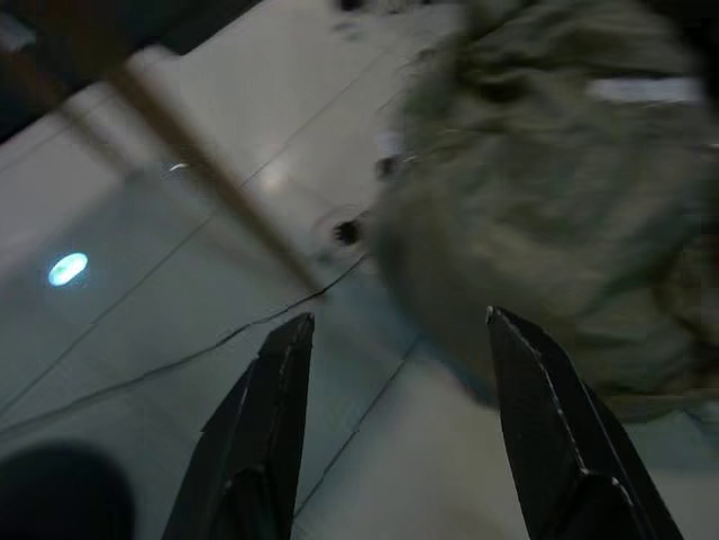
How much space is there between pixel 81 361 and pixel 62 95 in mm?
509

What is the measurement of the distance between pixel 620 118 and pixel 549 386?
0.54 meters

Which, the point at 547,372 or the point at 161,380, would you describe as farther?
the point at 161,380

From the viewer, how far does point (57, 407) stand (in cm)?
84.8

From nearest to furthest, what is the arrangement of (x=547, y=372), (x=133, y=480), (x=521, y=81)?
(x=547, y=372) < (x=521, y=81) < (x=133, y=480)

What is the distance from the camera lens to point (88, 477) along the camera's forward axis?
2.625 feet

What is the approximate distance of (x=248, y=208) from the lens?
66.0 centimetres

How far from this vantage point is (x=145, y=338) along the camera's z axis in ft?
2.95

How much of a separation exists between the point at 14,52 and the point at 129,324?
0.51 metres

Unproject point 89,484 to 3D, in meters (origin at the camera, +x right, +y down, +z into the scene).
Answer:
(-0.483, 0.376, 0.796)

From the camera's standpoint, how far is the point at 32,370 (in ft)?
2.88

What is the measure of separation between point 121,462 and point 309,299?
1.458 feet

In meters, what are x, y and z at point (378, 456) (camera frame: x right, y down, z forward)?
(0.024, 0.331, 0.812)

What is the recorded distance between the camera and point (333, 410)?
33.25 inches

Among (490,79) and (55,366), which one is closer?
(490,79)

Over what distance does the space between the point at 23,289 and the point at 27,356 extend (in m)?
0.16

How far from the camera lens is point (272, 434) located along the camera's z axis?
0.238 feet

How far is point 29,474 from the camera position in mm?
808

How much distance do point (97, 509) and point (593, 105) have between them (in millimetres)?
976

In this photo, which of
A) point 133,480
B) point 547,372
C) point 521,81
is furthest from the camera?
point 133,480

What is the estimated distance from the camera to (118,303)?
3.081 feet

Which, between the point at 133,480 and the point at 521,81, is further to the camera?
the point at 133,480

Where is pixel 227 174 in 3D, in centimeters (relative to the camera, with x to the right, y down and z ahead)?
(-18.4, -12.7, 61.3)
